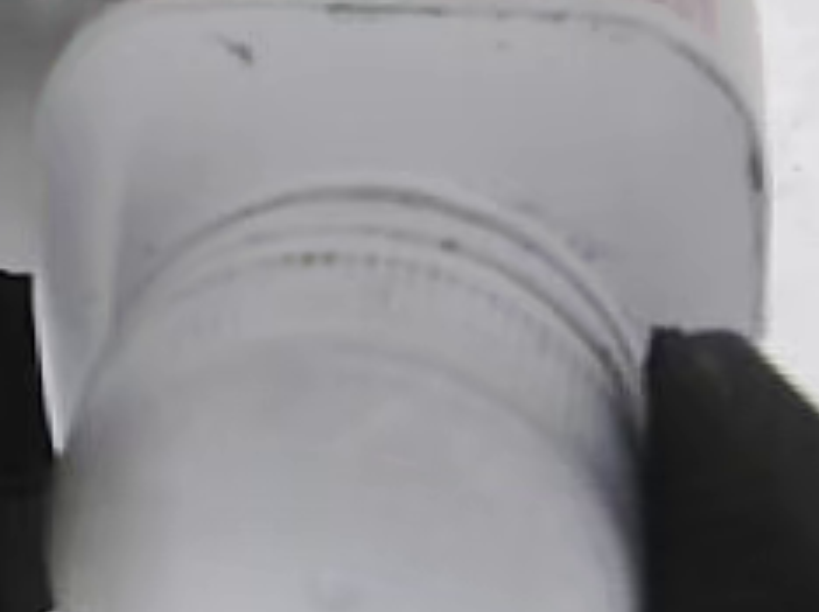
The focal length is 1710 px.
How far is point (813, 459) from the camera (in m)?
0.097
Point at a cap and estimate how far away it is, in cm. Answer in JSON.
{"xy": [348, 557], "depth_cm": 9.5}
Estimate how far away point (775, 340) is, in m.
0.245
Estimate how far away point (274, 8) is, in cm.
11.2
